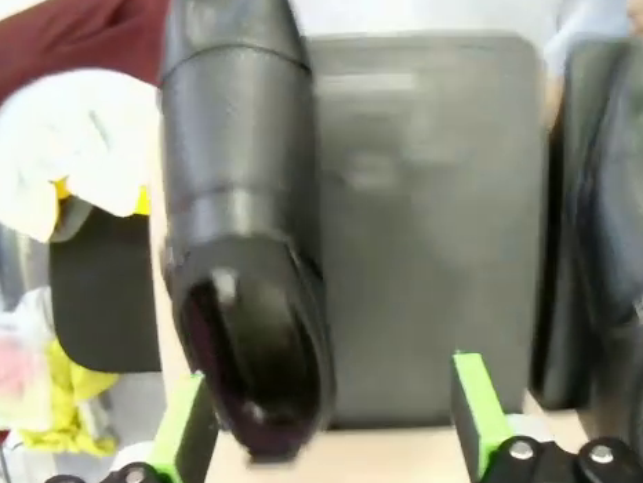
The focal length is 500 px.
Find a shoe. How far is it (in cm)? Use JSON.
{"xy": [242, 181], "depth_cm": 21.2}
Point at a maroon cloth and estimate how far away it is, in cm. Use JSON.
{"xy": [48, 43], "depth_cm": 56.0}
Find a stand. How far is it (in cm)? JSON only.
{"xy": [433, 222], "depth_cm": 28.5}
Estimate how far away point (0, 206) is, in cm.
77.2
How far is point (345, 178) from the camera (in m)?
0.282
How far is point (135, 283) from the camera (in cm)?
93.6
